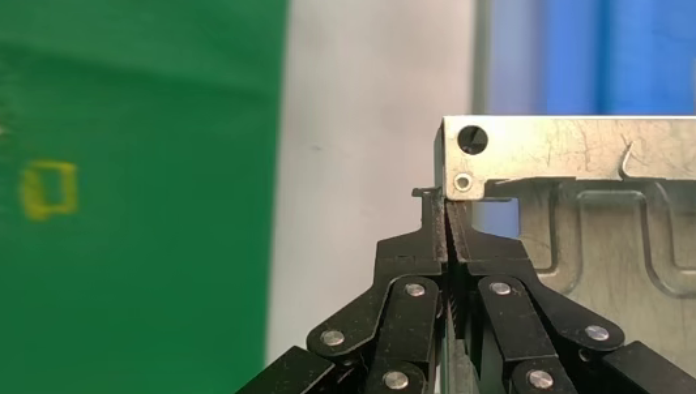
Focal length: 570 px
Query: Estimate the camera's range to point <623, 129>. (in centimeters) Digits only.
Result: 15.7
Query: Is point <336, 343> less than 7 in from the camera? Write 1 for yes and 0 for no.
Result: 1
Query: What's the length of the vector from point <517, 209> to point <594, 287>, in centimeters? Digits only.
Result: 3.3
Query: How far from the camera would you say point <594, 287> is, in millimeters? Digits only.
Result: 162
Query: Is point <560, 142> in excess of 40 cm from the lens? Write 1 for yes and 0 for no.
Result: 0
